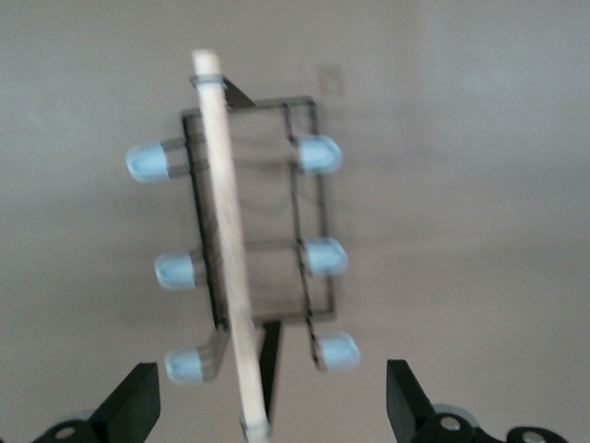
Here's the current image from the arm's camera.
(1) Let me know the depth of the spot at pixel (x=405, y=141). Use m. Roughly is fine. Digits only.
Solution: 0.38
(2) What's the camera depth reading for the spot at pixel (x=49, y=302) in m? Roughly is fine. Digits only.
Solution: 0.42
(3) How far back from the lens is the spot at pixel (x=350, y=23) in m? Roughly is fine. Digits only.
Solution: 0.36
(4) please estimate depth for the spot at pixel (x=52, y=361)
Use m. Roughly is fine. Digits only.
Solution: 0.44
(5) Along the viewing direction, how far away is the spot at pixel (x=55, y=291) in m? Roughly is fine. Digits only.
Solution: 0.42
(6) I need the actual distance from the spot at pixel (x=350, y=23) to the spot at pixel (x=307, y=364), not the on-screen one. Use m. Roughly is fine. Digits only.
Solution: 0.36
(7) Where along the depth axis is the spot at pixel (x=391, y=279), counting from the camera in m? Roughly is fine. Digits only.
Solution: 0.41
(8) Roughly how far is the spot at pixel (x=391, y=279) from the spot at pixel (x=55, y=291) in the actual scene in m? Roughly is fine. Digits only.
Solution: 0.37
